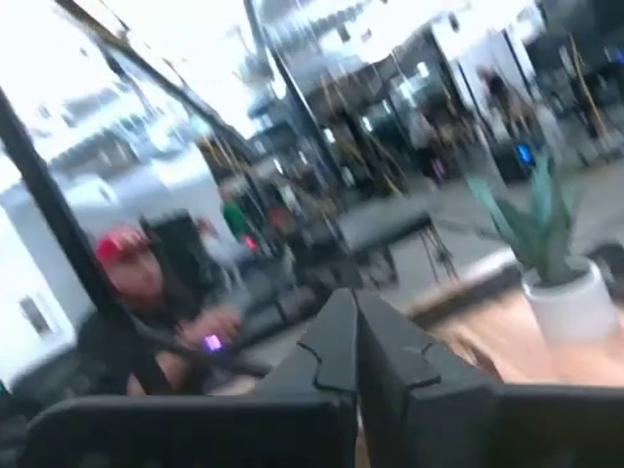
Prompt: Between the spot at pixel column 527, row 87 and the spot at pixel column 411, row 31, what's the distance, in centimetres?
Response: It comes to 145.2 centimetres.

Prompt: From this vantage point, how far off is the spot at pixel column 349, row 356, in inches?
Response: 2.7 inches.

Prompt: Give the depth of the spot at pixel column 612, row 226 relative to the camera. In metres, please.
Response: Somewhere near 2.880 metres.

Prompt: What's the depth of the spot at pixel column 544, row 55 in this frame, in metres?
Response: I'd say 4.574 metres.

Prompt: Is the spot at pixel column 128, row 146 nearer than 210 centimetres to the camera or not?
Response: nope

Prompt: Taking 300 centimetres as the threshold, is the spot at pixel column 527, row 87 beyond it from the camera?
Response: yep

